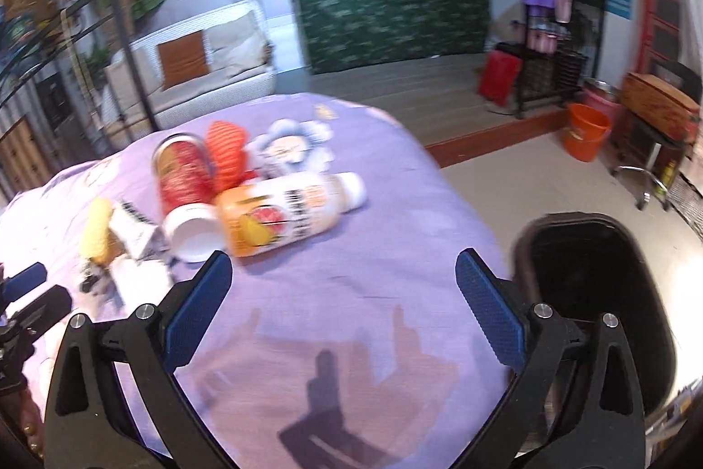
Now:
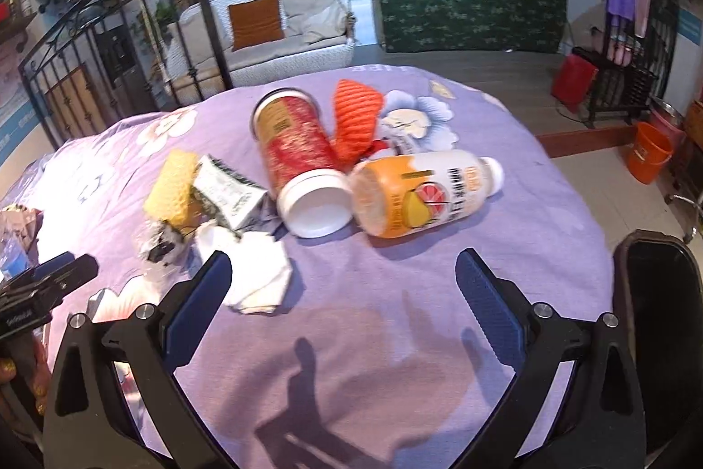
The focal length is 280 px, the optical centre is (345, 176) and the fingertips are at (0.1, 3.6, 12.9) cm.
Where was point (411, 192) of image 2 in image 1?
[245, 216]
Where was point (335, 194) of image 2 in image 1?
[203, 223]
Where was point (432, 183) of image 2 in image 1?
[267, 206]
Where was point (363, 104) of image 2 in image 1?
[228, 142]
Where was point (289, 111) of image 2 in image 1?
[175, 155]
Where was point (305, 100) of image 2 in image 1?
[192, 143]
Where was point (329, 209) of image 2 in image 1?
[204, 236]
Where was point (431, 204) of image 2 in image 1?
[268, 224]
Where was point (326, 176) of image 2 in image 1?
[194, 209]
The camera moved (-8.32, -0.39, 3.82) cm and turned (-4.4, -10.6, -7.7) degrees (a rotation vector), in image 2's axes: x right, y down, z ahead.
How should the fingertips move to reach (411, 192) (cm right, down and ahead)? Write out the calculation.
Same point in image 1: (245, 216)
Lens distortion: small
Without the rotation = (245, 216) rotated by (4.4, 10.6, 7.7) degrees = (298, 183)
Disparity in x = 298 - 411 = -113 px
Pixels from centre = 298 - 345 = -47 px
Depth = (focal length * move right - pixels from centre * move ahead) / disparity = (280 * (-8.32) - (-47) * 3.82) / (-113) = (-2329.6 - (-179.54)) / (-113) = -2150.06 / (-113) = 19.0 cm
Right of the camera = (x - centre x) * depth / focal length = (411 - 345) * 19.0 / 280 = 4.5 cm
Down from the camera = (y - centre y) * depth / focal length = (192 - 176) * 19.0 / 280 = 1.1 cm
Offset = (right, down, depth) - fingertips = (4.5, 1.1, 19.0) - (0.1, 3.6, 12.9) = (4.4, -2.5, 6.1) cm
Between the fingers? no
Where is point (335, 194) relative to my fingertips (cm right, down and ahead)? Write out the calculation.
Same point in image 1: (203, 223)
Lens distortion: too large to triangulate
Depth ~ 21.8 cm
Right of the camera = (x - centre x) * depth / focal length = (335 - 345) * 21.8 / 280 = -0.8 cm
Down from the camera = (y - centre y) * depth / focal length = (194 - 176) * 21.8 / 280 = 1.4 cm
Offset = (right, down, depth) - fingertips = (-0.8, 1.4, 21.8) - (0.1, 3.6, 12.9) = (-0.9, -2.2, 8.9) cm
Between the fingers? no
